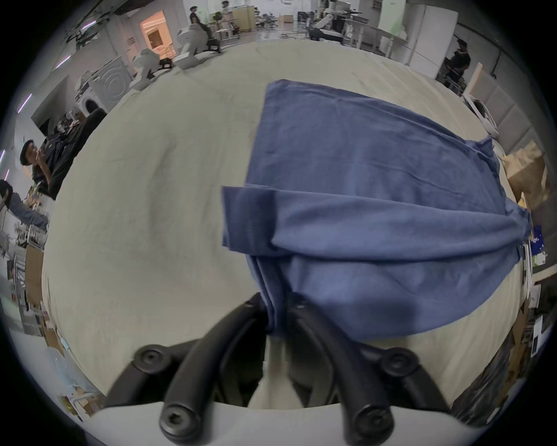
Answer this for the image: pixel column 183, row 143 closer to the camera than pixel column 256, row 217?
No
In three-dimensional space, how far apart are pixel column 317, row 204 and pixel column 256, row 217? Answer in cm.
4.6 cm or so.
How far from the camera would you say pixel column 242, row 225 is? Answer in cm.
It's roughly 11.4 cm from the lens.
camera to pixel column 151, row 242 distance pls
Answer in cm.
Roughly 12.2 cm.
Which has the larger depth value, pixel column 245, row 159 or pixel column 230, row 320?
Pixel column 245, row 159 is the more distant one.
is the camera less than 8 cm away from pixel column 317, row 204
No
